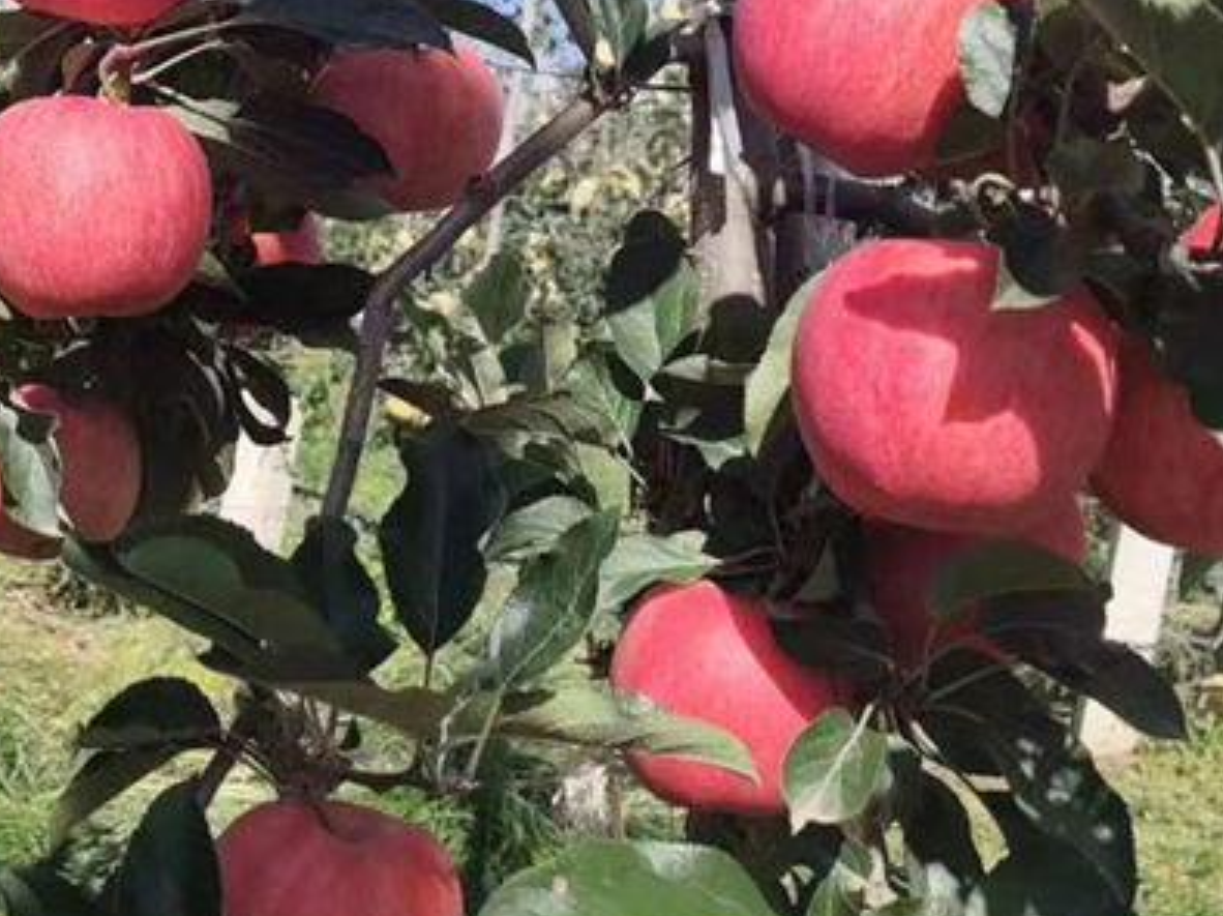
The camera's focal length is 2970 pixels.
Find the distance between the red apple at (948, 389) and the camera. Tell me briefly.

It's roughly 71.4 cm from the lens.

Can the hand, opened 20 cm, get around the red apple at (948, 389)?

yes

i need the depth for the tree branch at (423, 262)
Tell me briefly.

It's 88.7 cm away.

